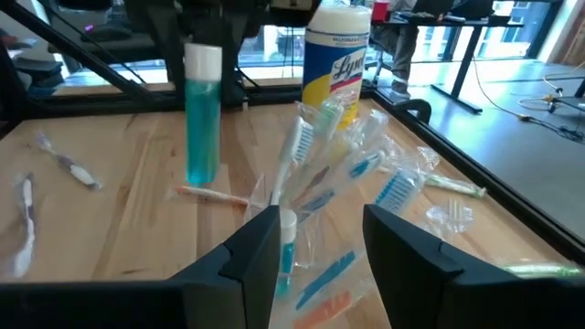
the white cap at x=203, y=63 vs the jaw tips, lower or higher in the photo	higher
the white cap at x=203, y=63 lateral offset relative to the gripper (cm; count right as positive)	-6.9
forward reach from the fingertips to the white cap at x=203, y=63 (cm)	9.6
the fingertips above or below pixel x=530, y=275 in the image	above
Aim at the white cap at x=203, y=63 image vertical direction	up
